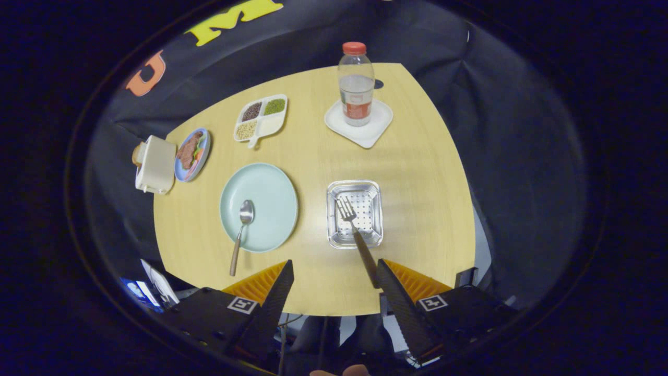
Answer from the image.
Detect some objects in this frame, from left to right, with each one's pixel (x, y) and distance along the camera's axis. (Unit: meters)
1. white divided dish: [267, 125], 0.374 m
2. light blue round plate: [273, 197], 0.337 m
3. plastic bottle: [356, 80], 0.203 m
4. white divided dish: [366, 136], 0.339 m

